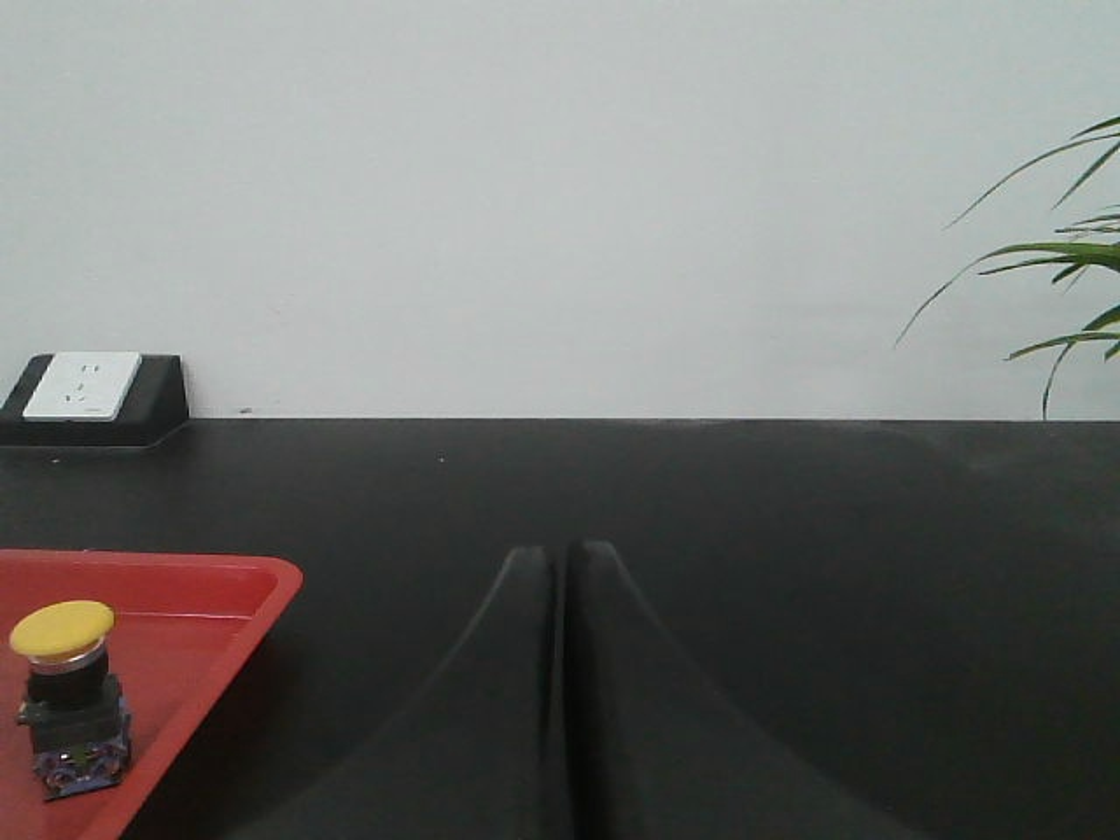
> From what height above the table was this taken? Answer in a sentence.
The camera is 10.9 in above the table.
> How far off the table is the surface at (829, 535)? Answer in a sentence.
Relative to the table, the height of the surface at (829, 535) is 0.0 in.
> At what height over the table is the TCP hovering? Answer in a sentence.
The fingertips are 8.5 in off the table.
